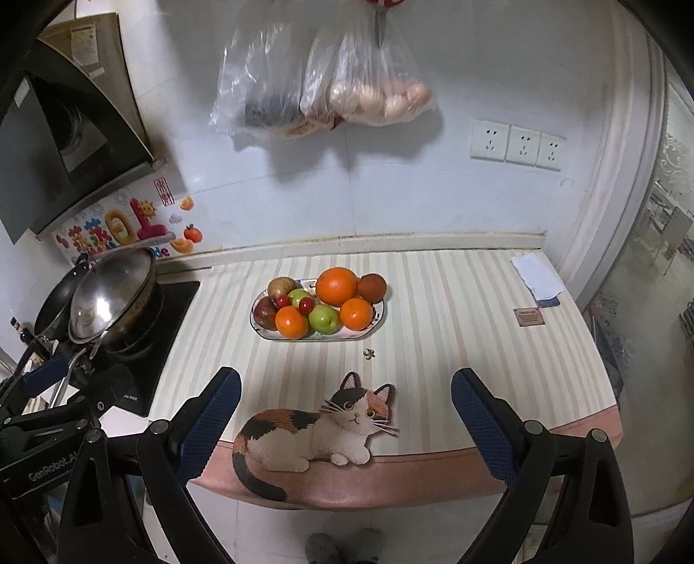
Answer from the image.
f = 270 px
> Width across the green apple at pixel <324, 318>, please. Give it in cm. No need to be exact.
6 cm
